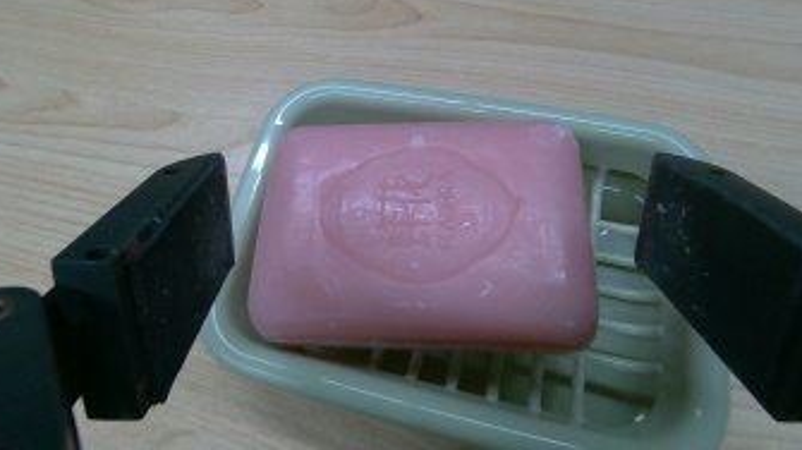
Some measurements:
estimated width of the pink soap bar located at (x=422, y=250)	5.1 centimeters.
